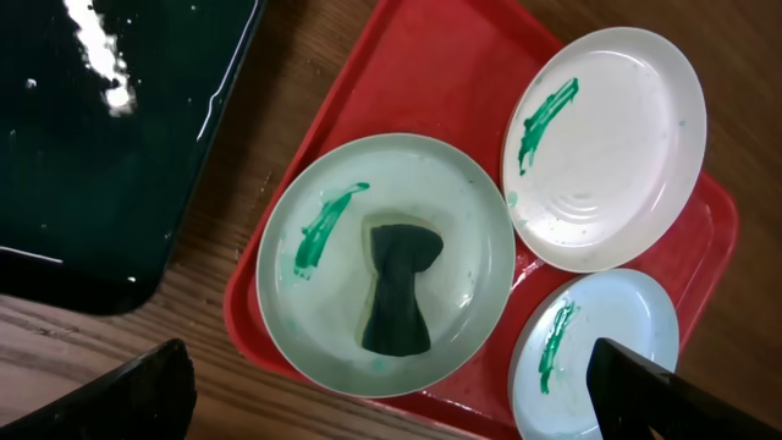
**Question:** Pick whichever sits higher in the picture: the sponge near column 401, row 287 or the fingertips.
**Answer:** the sponge near column 401, row 287

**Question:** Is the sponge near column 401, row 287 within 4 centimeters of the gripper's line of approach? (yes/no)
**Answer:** no

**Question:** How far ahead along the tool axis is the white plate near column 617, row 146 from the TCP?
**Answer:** 25.2 centimeters

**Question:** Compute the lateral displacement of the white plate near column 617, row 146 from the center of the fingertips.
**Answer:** 18.8 centimeters to the right

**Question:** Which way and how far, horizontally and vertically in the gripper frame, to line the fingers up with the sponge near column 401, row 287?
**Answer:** 0.7 centimeters to the right, then 8.2 centimeters down

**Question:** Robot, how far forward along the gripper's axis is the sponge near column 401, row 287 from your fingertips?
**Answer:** 14.5 centimeters

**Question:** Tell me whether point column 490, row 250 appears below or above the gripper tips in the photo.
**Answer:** above

